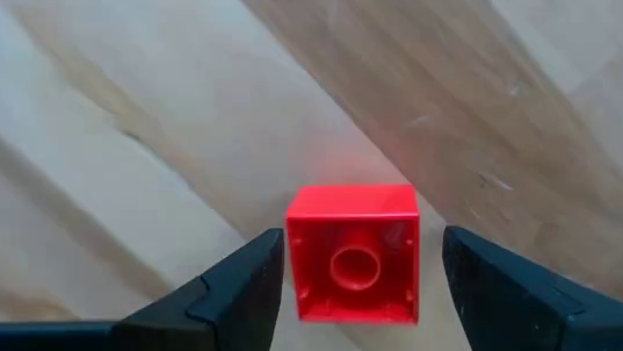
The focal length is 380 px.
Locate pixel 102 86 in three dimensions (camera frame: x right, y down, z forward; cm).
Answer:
(-6.3, -2.7, 11.7)

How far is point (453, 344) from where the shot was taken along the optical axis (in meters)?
0.126

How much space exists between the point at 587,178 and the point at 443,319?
61 millimetres

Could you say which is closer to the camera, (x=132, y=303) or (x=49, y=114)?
(x=49, y=114)

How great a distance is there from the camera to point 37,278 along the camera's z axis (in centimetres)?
15.1

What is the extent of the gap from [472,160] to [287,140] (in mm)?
53

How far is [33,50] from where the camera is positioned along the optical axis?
11.7cm

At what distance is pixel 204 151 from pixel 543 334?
3.84 inches

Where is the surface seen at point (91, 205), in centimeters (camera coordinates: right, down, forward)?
(-7.6, 1.0, 13.4)

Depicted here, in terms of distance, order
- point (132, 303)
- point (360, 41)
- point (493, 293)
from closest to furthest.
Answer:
1. point (493, 293)
2. point (360, 41)
3. point (132, 303)

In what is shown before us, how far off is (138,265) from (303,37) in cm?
9.9

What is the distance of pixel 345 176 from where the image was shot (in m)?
0.111

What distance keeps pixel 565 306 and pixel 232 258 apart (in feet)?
0.213

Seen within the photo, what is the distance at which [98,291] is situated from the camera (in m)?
0.147

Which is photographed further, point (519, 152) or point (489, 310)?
point (519, 152)

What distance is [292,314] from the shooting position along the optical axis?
5.28 inches

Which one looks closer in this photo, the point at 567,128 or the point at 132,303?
the point at 567,128

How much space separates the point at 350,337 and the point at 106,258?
93mm

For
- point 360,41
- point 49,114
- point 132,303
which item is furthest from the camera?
point 132,303

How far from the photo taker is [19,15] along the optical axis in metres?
0.114

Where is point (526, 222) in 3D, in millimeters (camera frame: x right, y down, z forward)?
(62, 14, 106)

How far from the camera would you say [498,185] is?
10.4 cm

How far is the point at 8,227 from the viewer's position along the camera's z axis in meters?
0.144
